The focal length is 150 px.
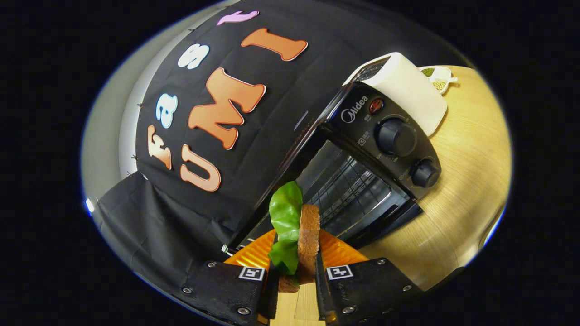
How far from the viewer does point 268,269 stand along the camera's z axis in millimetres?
70

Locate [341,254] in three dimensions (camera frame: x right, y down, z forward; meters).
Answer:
(0.033, 0.069, 0.084)

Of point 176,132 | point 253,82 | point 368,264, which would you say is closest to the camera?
point 368,264

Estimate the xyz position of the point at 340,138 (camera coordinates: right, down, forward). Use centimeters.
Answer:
(4.0, -3.0, 12.2)

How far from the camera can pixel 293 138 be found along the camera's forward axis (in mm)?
581

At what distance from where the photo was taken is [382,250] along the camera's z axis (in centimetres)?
17.9

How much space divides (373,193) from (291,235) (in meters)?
0.182

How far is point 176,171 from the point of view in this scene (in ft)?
2.357

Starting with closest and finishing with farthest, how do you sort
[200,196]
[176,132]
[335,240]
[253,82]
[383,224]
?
[335,240] → [383,224] → [253,82] → [176,132] → [200,196]

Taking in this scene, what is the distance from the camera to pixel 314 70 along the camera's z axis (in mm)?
436

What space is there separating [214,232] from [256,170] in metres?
0.620

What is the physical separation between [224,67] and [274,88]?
0.274 meters

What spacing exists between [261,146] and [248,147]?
5.7 cm

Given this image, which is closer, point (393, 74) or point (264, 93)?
point (393, 74)

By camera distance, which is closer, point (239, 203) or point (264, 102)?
point (264, 102)

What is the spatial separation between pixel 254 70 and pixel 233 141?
36.2 centimetres

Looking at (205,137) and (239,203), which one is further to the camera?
(239,203)

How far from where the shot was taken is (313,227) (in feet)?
0.351

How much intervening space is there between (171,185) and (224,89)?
0.804m

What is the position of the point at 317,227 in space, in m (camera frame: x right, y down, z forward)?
(0.018, 0.052, 0.107)

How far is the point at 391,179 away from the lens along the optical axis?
0.143 meters

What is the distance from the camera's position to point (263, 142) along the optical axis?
1.965 feet

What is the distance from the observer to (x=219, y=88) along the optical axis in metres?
0.480
